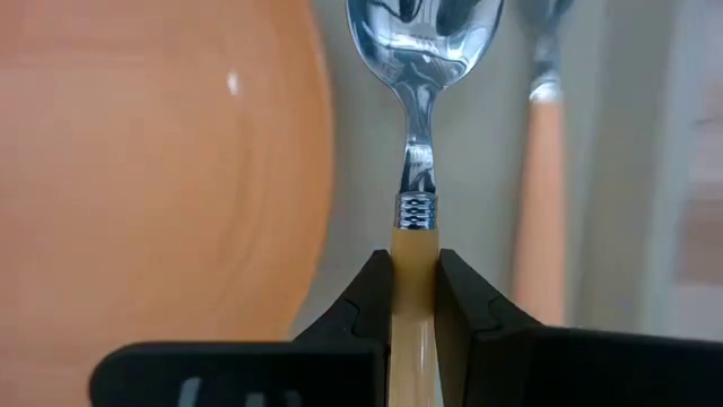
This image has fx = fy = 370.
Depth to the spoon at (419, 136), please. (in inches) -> Around 3.8 inches.
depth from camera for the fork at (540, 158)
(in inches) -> Somewhere near 5.7 inches.
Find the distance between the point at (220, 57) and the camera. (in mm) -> Depth: 144 millimeters.
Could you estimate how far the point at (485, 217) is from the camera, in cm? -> That's 15.3 centimeters.
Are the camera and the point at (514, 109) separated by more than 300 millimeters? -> no
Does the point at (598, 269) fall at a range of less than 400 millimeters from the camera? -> yes
